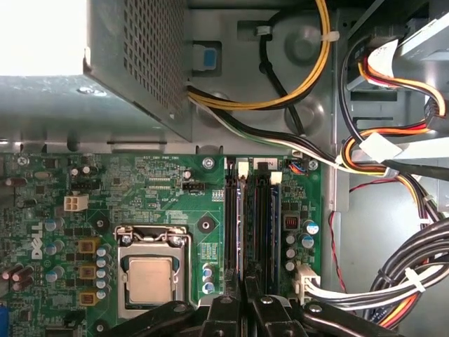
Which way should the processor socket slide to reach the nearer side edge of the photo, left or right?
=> Left.
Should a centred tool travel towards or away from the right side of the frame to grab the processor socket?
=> Away from.
